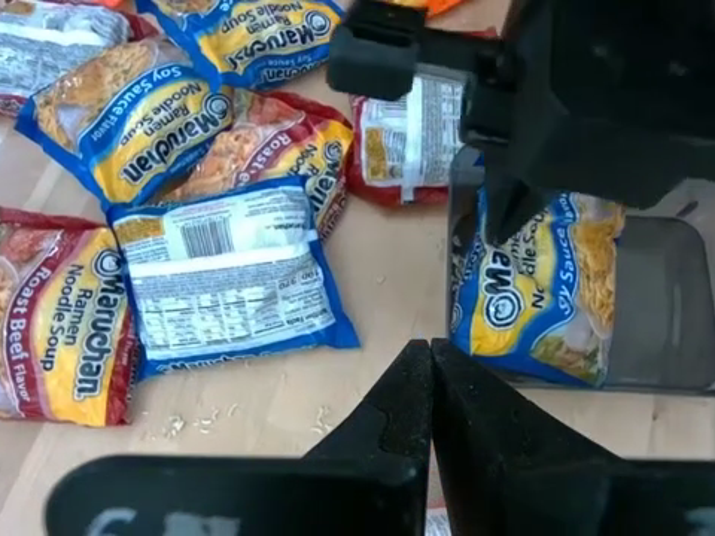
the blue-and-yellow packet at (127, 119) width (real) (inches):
5
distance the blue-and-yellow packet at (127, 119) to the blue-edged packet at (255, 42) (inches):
4
